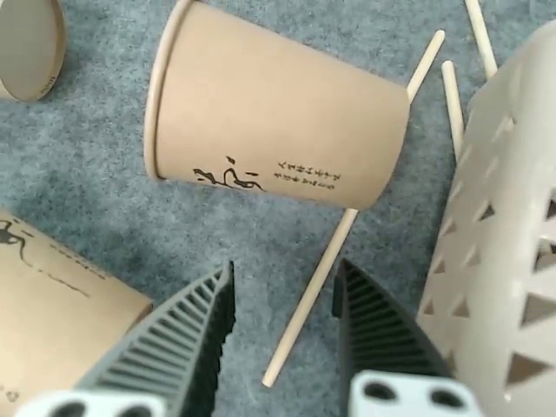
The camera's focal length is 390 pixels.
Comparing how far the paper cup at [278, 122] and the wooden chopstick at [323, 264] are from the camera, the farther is the wooden chopstick.
